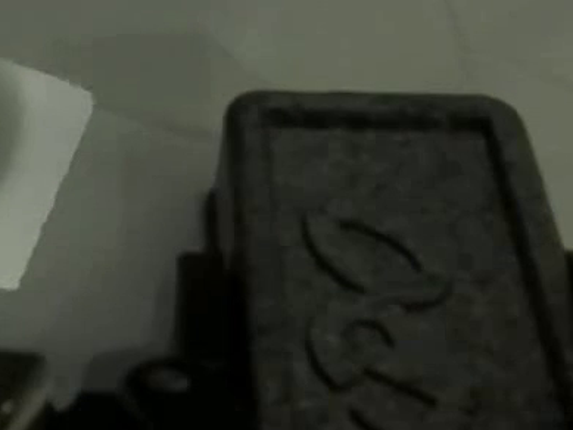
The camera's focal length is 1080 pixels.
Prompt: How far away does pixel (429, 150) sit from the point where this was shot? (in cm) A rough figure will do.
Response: 17

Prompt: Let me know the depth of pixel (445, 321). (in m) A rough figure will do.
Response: 0.15

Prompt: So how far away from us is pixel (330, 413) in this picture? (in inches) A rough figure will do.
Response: 5

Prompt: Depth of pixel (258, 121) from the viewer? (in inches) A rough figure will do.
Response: 7

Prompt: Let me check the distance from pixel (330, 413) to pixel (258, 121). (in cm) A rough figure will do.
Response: 5

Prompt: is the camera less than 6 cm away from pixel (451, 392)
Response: no

